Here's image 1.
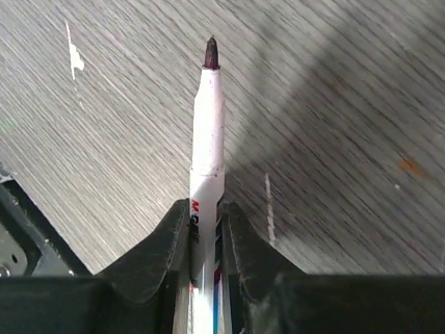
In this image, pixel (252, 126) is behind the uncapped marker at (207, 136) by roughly 22 millimetres.
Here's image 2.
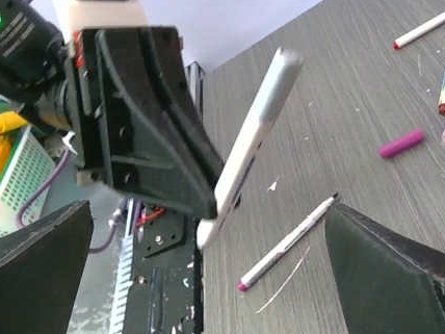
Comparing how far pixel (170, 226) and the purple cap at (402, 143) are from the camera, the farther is pixel (170, 226).
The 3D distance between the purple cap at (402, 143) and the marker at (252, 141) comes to 252 millimetres.
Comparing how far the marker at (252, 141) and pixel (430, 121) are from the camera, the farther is pixel (430, 121).
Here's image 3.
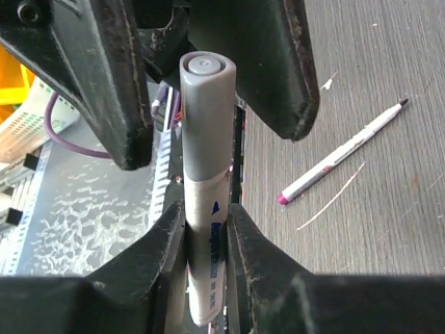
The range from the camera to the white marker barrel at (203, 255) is 122 millimetres.
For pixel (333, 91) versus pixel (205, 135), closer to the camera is pixel (205, 135).
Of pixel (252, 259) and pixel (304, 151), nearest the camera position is pixel (252, 259).
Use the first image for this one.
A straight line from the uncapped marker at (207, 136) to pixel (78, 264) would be 152 millimetres long.
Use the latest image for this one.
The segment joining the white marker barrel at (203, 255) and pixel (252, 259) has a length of 35 millimetres.
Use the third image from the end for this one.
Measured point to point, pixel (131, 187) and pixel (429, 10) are 128 millimetres apart.
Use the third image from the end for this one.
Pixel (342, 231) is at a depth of 129 millimetres.
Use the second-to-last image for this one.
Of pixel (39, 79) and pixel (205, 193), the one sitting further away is pixel (39, 79).
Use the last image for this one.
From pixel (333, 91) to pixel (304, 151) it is 63 millimetres.
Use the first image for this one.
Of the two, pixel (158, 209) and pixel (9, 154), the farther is pixel (9, 154).
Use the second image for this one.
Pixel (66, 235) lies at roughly 124 millimetres from the camera.
